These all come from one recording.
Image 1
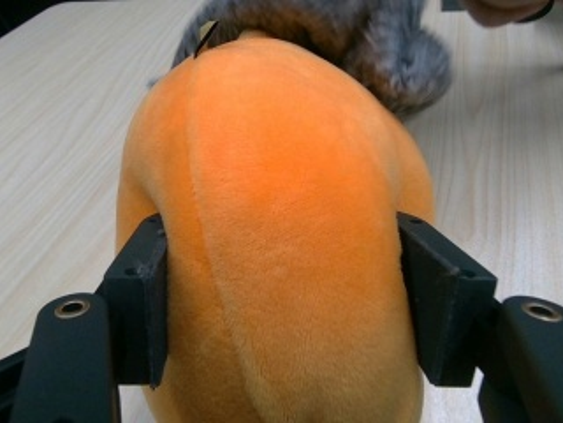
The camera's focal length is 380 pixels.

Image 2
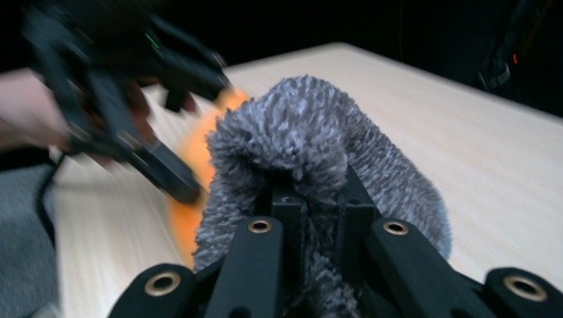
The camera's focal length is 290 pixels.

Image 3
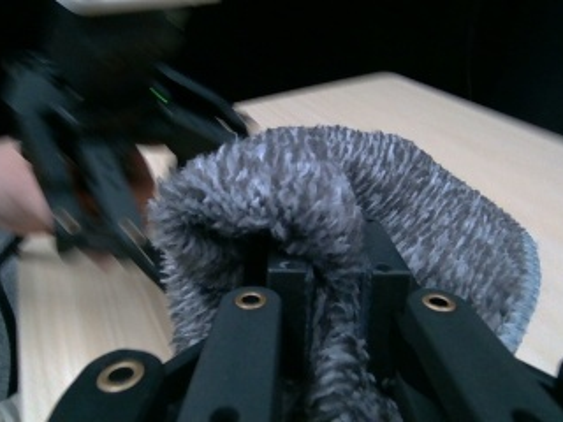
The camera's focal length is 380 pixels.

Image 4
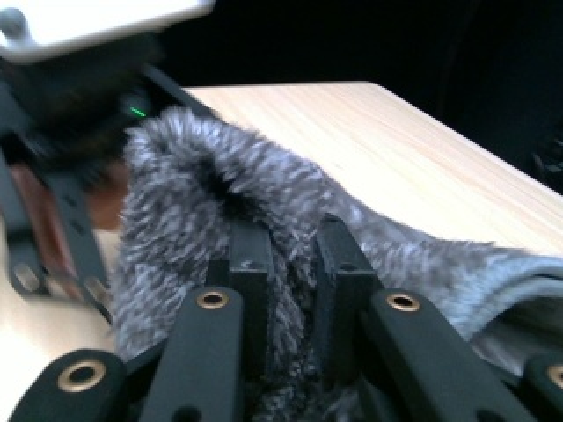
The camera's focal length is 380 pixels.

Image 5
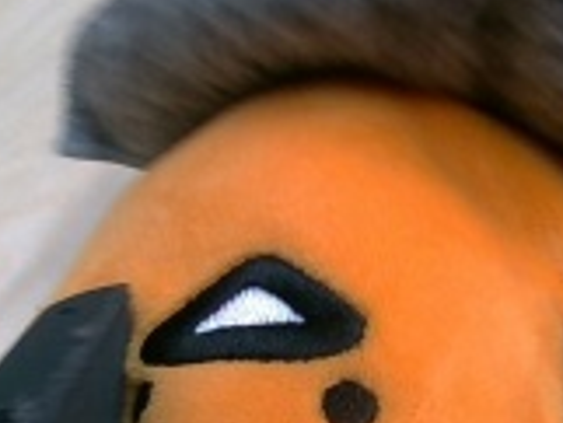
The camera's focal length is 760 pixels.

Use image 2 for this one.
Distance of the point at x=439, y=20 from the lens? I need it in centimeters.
137.7 centimetres.
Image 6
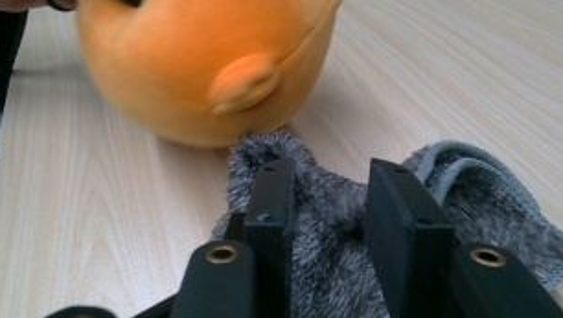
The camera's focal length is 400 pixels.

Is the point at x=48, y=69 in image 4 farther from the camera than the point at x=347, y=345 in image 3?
Yep.
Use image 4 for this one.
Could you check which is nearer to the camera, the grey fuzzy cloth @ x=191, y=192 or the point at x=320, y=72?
The grey fuzzy cloth @ x=191, y=192.
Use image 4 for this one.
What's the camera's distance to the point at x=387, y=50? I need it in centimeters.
132.5 centimetres.
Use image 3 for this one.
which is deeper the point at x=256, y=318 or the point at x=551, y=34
The point at x=551, y=34.
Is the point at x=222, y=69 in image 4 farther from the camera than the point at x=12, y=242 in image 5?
Yep.
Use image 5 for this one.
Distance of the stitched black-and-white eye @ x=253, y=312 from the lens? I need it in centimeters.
8.7 centimetres.
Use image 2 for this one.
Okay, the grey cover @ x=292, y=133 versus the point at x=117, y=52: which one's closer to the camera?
The grey cover @ x=292, y=133.
